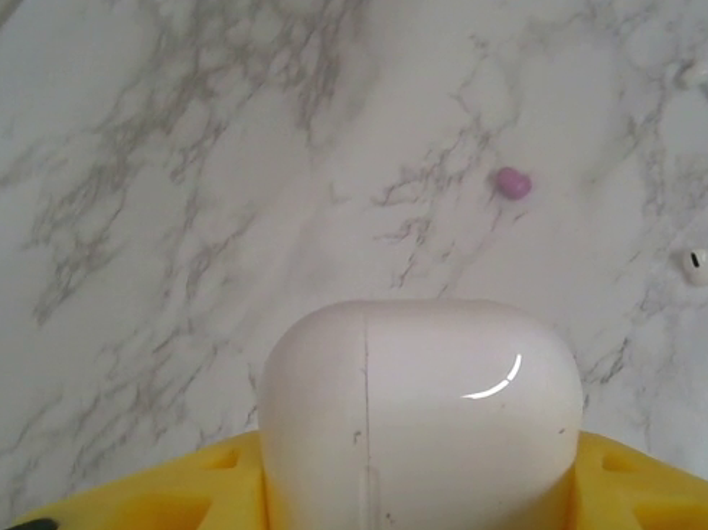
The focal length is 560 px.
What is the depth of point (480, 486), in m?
0.07
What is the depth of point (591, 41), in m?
0.38
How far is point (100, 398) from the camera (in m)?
0.31
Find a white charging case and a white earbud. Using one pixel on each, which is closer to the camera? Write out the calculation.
White charging case: at (420, 421), depth ≈ 6.6 cm
White earbud: at (705, 75), depth ≈ 36.8 cm
Comparison: 6.6 < 36.8
Closer: white charging case
